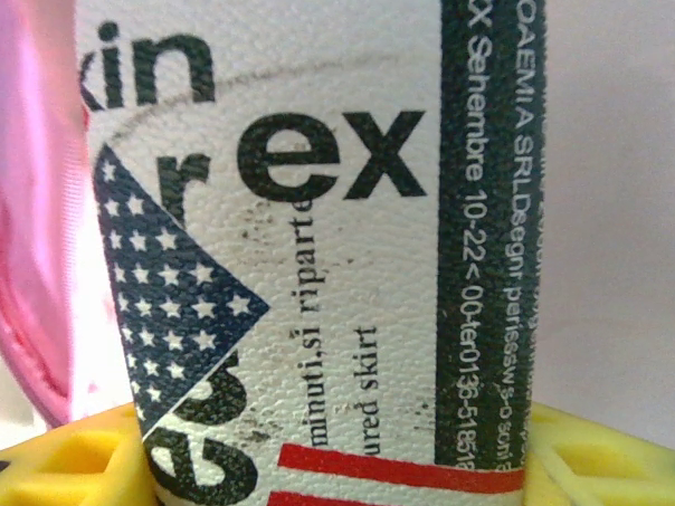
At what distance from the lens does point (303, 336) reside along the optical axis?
2.37 inches

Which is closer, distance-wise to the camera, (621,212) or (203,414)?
(203,414)

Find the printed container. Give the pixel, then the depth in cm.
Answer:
(317, 215), 5.7 cm

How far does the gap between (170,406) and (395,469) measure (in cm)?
3.4

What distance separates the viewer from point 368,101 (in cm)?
5.5

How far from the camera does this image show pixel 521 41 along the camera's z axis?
0.054 m

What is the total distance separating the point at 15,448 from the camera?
6.8 centimetres

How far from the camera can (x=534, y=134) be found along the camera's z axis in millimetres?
56

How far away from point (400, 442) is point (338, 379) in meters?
0.013

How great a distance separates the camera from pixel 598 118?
11.5 centimetres

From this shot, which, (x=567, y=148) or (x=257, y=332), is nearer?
(x=257, y=332)

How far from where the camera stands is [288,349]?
0.060 meters

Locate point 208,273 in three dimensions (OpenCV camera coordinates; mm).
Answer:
(-17, 3, 59)

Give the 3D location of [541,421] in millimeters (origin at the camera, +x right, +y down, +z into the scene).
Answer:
(36, 30, 77)

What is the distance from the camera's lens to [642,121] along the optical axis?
0.357 feet

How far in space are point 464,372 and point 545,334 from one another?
84mm
